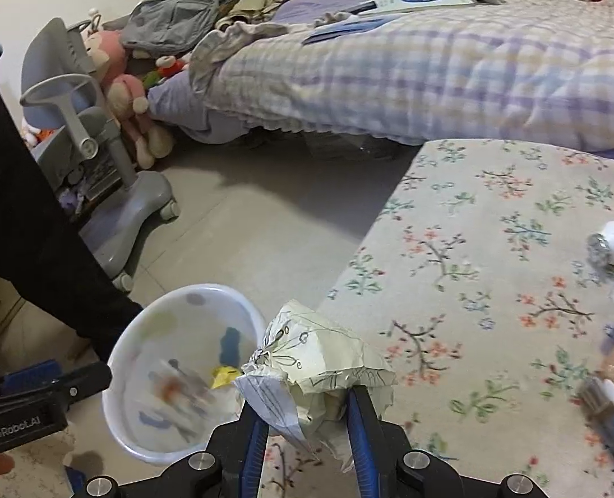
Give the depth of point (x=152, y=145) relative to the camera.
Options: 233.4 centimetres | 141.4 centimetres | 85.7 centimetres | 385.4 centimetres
141.4 centimetres
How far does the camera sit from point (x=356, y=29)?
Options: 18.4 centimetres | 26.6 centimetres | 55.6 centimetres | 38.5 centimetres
55.6 centimetres
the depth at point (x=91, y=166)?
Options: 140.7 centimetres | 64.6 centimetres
140.7 centimetres
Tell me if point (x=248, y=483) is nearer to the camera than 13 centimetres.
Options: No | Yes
Yes
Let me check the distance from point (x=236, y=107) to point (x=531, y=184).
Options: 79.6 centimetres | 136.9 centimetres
79.6 centimetres
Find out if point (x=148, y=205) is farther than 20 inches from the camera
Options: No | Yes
Yes
